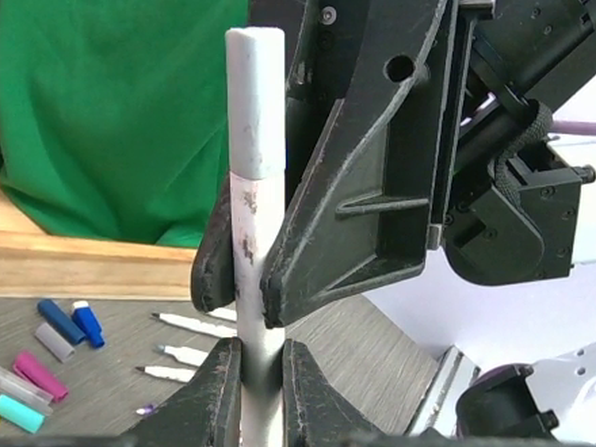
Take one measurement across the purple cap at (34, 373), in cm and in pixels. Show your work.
Physical span ≈ 4.2 cm
Opposite edges: (17, 356), (61, 400)
Apparent span = √((61 - 17)² + (400 - 356)²) = 62 px
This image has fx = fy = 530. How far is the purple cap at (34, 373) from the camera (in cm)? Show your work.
Distance from the camera = focal length × physical span / apparent span = 530 × 4.2 / 62 = 35.9 cm
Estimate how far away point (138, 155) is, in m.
0.415
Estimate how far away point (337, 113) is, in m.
0.145
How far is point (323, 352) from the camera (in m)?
0.585
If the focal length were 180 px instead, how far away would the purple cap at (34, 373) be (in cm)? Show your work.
Distance from the camera = focal length × physical span / apparent span = 180 × 4.2 / 62 = 12.2 cm
